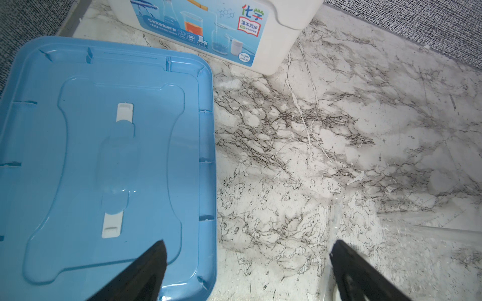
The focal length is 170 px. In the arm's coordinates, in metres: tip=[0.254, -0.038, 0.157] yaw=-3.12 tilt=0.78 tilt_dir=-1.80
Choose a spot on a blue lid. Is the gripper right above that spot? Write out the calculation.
Blue lid: at (108, 163)
Spot straight below the gripper: (220, 225)
Error right in the picture ≈ -0.147 m
Error up in the picture ≈ 0.074 m
Picture right, in the arm's axes = (cos(yaw), sin(yaw)) = (cos(-3.12), sin(-3.12)) = (-1.000, -0.022)
Picture up, in the arm's axes = (-sin(yaw), cos(yaw)) = (0.022, -1.000)
Move = error right · picture right + error up · picture up = -0.147 · (-1.000, -0.022) + 0.074 · (0.022, -1.000) = (0.149, -0.071) m
Goal = tip + move = (0.254, -0.038) + (0.149, -0.071) = (0.403, -0.109) m
Length of the move = √(0.149² + (-0.071)²) = 0.165 m
Lined up (within 0.02 m)? 0.165 ≥ 0.02, so no
